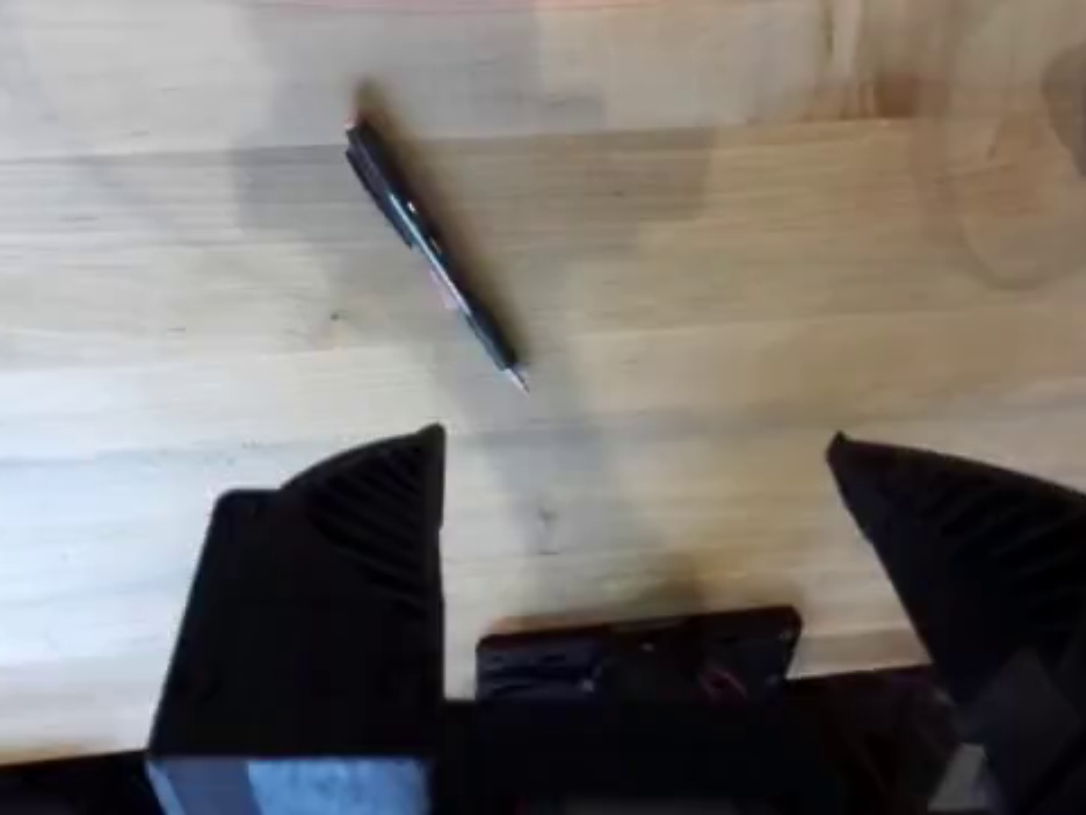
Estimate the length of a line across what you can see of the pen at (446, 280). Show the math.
Real span ≈ 13.8 cm
Endpoints: (349, 125), (509, 380)
Span in the image = √((509 − 349)² + (380 − 125)²) = 301 px
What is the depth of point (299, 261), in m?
0.354
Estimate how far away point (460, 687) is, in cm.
50.7
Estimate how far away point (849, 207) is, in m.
0.372
